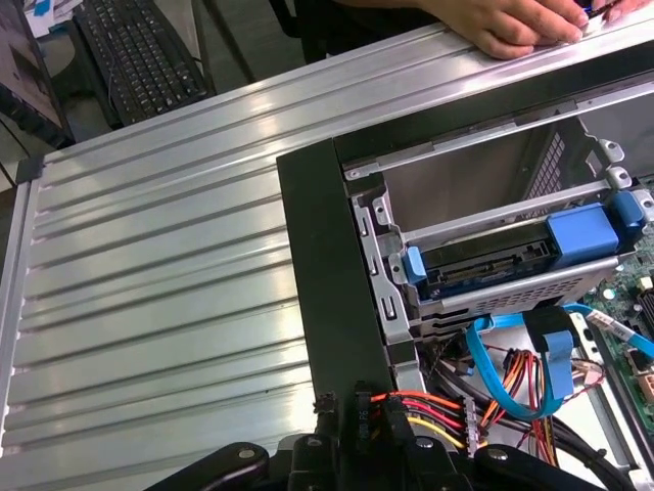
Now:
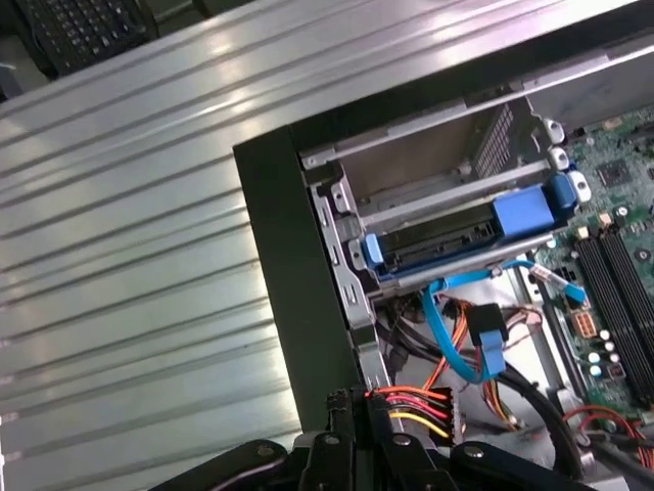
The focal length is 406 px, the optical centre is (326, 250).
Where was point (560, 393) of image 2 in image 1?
[633, 474]
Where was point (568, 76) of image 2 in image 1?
[624, 97]
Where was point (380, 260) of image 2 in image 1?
[423, 274]
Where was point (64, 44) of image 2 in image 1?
[134, 104]
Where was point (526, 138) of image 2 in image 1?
[580, 166]
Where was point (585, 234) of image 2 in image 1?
[648, 285]
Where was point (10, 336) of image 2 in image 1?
[29, 363]
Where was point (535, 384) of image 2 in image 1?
[602, 451]
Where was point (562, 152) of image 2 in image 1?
[623, 171]
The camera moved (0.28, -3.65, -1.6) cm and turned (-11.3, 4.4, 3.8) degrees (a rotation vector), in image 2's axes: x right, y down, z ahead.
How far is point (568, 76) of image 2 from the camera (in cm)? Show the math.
In image 1: (624, 97)
Lens distortion: small
Corrected for the turn = (624, 97) rotated by (11.3, -4.4, -3.8) degrees = (592, -12)
Disparity in y = -12 - 76 = -88 px
Pixels from centre = -12 - 250 = -262 px
Depth = (focal length * move down - pixels from centre * move ahead) / disparity = (406 * (-3.65) - (-262) * (-1.6)) / (-88) = (-1481.9 - 419.2) / (-88) = -1901.1 / (-88) = 21.6 cm
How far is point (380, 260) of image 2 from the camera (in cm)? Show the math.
In image 1: (423, 274)
Lens distortion: small
Corrected for the turn = (423, 274) rotated by (11.3, -4.4, -3.8) degrees = (390, 188)
Disparity in y = 188 - 260 = -72 px
Pixels from centre = 188 - 250 = -62 px
Depth = (focal length * move down - pixels from centre * move ahead) / disparity = (406 * (-3.65) - (-62) * (-1.6)) / (-72) = (-1481.9 - 99.2) / (-72) = -1581.1 / (-72) = 22.0 cm
